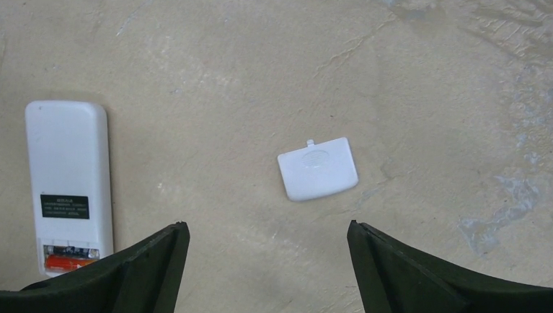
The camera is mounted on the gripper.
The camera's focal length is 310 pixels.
Euclidean the loose cover @ (319, 168)–the spot at (549, 143) (centimetres): 14.8
line length the spot at (397, 133) to the spot at (440, 137) (centimetres): 2.8
distance camera to the spot at (361, 203) (centimetres): 21.7
3D dist the spot at (361, 203) to the spot at (368, 163) (centimetres): 2.8
estimated depth of the loose cover @ (319, 168) (centimetres): 21.1
the spot at (500, 128) distance to camera (centimetres): 20.3
